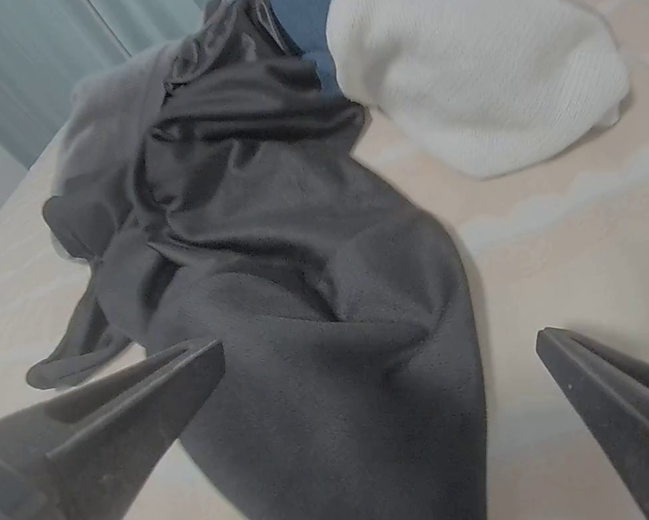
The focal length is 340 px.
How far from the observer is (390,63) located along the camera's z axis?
141 millimetres

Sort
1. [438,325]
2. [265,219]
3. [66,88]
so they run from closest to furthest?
[438,325] < [265,219] < [66,88]

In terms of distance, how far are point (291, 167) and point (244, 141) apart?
1.45 inches

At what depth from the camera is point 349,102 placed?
20.9 cm

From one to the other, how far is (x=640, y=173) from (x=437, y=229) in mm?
94

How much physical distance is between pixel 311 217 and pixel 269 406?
0.276 ft

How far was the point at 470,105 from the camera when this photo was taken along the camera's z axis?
0.133 m

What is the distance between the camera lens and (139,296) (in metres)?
0.176

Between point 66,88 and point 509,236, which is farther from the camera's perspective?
point 66,88

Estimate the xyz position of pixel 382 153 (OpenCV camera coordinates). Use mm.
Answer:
(34, -63, 197)

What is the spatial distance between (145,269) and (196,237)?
36 millimetres

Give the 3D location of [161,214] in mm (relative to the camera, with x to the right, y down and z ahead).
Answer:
(-104, -25, 210)

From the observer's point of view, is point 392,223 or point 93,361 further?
point 93,361

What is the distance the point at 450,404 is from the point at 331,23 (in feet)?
0.511

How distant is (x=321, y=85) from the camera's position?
0.678ft

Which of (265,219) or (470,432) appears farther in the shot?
(265,219)

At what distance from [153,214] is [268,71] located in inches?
4.54

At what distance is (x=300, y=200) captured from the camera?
0.566 feet

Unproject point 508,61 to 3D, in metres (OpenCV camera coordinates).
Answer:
(0.079, -0.082, 0.116)

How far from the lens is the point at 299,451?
0.107m

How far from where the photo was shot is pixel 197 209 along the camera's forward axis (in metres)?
0.196

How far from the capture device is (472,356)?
11.2cm

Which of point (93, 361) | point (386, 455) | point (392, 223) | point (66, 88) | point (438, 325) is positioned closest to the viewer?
point (386, 455)
